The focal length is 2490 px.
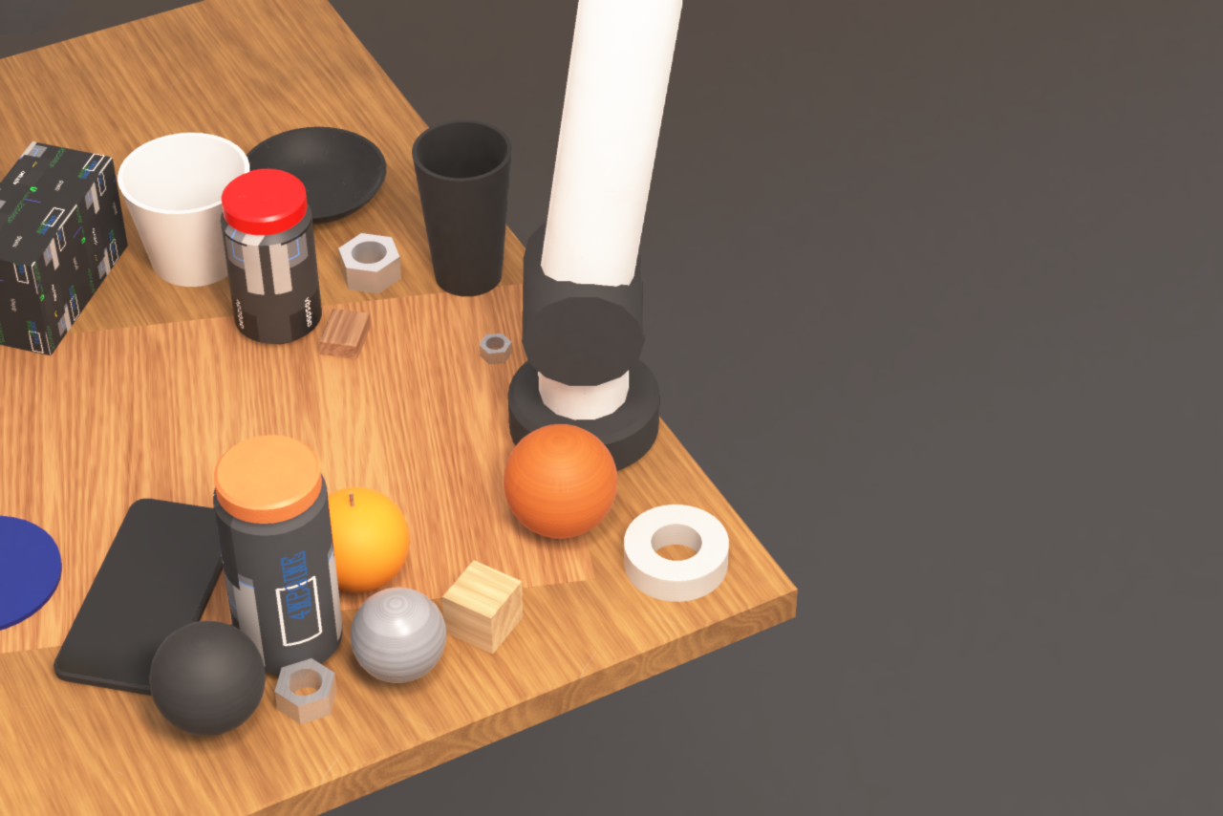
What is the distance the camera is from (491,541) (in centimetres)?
157.1

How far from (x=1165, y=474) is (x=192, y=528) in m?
1.41

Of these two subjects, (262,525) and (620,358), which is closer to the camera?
(262,525)

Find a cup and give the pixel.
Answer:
(464, 202)

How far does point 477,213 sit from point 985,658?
1.01 metres

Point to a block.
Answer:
(345, 333)

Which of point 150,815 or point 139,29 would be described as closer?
point 150,815

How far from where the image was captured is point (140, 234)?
1.73 m

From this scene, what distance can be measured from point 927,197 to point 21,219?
1573mm

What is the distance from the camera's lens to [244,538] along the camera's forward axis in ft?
4.61

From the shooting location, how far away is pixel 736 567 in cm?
155.5

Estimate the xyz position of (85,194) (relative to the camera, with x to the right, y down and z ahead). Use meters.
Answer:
(-0.359, -0.146, 1.696)

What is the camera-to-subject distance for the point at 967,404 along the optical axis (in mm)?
2767

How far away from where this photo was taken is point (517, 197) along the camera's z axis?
3.03 meters

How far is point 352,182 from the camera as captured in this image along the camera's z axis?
1.83 m

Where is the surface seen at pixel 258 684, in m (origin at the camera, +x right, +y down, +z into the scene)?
(-0.204, 0.159, 1.434)

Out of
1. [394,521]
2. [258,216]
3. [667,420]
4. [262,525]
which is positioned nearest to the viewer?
[262,525]

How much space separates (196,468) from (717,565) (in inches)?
13.82

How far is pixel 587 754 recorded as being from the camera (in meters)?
2.41
